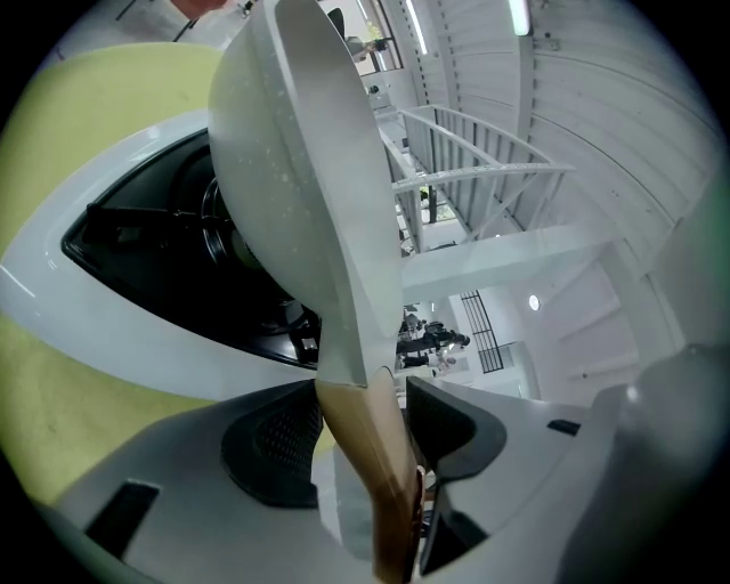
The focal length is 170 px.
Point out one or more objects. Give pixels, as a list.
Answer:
- stove (113, 338)
- wooden handle (371, 456)

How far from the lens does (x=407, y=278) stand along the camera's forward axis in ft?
3.17

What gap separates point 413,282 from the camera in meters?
0.95

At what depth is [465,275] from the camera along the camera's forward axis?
2.908 feet

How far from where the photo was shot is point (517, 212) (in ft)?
3.27

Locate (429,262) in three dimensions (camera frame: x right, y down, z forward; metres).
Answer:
(0.382, -0.197, 0.965)

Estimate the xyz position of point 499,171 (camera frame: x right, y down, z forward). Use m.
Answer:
(0.618, -0.574, 0.569)

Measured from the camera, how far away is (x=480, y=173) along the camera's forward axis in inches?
23.66

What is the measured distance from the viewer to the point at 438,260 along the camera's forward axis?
0.95m

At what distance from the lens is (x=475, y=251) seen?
902mm

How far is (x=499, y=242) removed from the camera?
87.4cm
